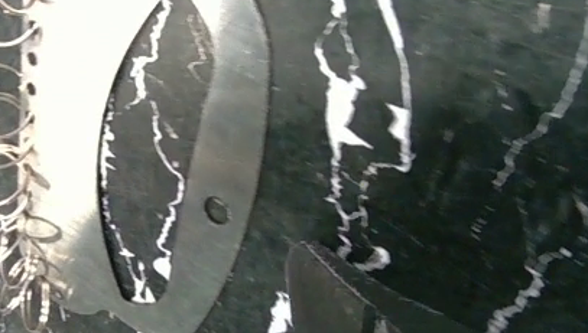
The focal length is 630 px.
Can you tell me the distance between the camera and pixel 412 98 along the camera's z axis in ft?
0.422

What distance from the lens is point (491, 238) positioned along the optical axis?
0.132 meters

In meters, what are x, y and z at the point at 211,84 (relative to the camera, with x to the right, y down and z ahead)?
(-0.020, -0.020, 0.150)

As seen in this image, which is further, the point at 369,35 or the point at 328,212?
the point at 328,212

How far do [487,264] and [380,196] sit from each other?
0.025m

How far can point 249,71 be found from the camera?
14.4 centimetres

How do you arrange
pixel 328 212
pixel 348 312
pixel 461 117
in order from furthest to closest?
1. pixel 328 212
2. pixel 461 117
3. pixel 348 312

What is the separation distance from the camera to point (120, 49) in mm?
160

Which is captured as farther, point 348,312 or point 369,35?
point 369,35

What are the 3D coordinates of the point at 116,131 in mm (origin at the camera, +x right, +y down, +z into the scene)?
(-50, -10, 172)

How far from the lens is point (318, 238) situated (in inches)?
5.99

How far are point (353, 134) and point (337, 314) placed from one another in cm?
4.2

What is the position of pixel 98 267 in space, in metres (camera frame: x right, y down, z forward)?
(-0.065, 0.034, 0.200)

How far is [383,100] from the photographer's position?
0.431 ft

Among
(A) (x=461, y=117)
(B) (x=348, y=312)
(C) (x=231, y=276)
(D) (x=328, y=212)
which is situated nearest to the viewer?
(B) (x=348, y=312)

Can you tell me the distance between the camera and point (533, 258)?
129 mm

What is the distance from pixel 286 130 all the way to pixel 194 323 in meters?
0.075

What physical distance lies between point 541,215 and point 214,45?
3.00 inches

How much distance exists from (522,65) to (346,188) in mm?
44

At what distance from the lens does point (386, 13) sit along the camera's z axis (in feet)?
0.408

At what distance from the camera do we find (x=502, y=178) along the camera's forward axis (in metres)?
0.126

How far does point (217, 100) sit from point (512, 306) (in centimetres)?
7.7

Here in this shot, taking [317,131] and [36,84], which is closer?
[317,131]
